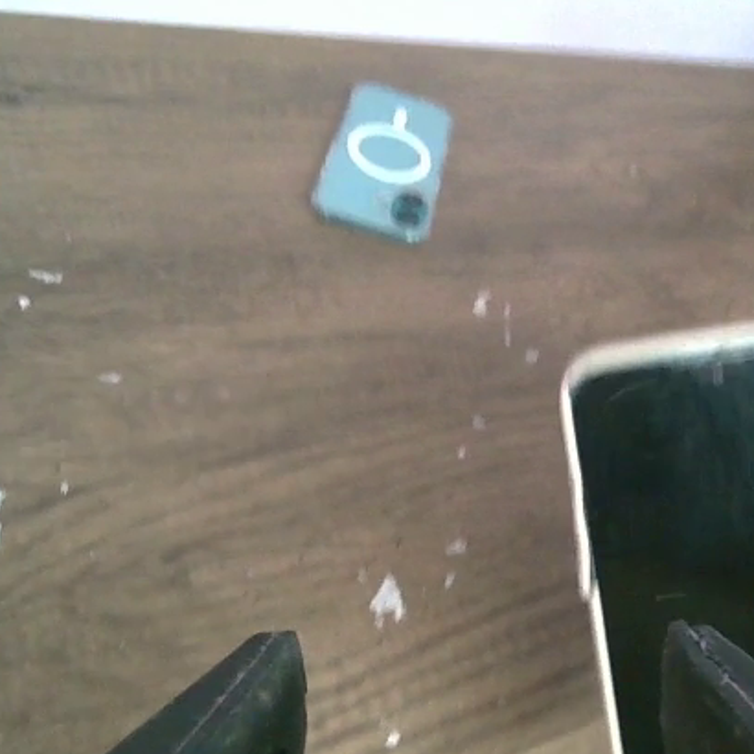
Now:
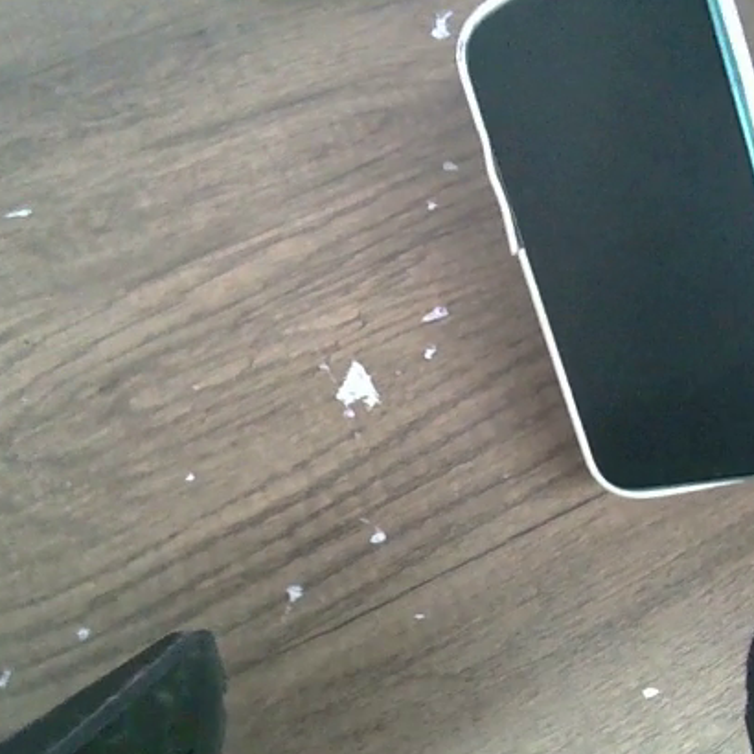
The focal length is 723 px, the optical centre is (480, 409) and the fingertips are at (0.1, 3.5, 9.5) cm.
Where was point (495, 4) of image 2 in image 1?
[608, 364]
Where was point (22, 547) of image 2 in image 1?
[68, 700]
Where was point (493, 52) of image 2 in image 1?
[602, 412]
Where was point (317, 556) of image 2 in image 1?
[340, 749]
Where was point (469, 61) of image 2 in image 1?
[575, 408]
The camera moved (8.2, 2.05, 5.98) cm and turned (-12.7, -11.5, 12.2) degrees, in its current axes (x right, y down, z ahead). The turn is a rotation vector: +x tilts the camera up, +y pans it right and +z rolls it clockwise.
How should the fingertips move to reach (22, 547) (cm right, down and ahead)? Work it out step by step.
In image 1: (68, 700)
Lens distortion: small
Without the rotation = (68, 700) rotated by (12.7, 11.5, -12.2) degrees = (305, 566)
Parallax in x = 305 - 22 = 283 px
Pixels from centre = 305 - 480 = -175 px
Depth = (focal length * move right - pixels from centre * move ahead) / parallax = (723 * 8.2 - (-175) * 5.98) / 283 = (5928.6 - (-1046.5)) / 283 = 6975.1 / 283 = 24.6 cm
Right of the camera ≈ -15.7 cm
Down from the camera ≈ 4.8 cm
Offset = (right, down, depth) - fingertips = (-15.7, 4.8, 24.6) - (0.1, 3.5, 9.5) = (-15.8, 1.3, 15.1) cm
Would the fingertips close on that exact spot? no
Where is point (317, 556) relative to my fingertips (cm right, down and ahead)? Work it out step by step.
In image 1: (340, 749)
Lens distortion: small
Without the rotation = (340, 749) rotated by (12.7, 11.5, -12.2) degrees = (543, 572)
Parallax in x = 543 - 317 = 226 px
Pixels from centre = 543 - 480 = 63 px
Depth = (focal length * move right - pixels from centre * move ahead) / parallax = (723 * 8.2 - 63 * 5.98) / 226 = (5928.6 - 376.74) / 226 = 5551.86 / 226 = 24.6 cm
Right of the camera = (x - centre x) * depth / focal length = (317 - 480) * 24.6 / 723 = -5.5 cm
Down from the camera = (y - centre y) * depth / focal length = (556 - 409) * 24.6 / 723 = 5.0 cm
Offset = (right, down, depth) - fingertips = (-5.5, 5.0, 24.6) - (0.1, 3.5, 9.5) = (-5.6, 1.5, 15.1) cm
Would the fingertips close on that exact spot? no
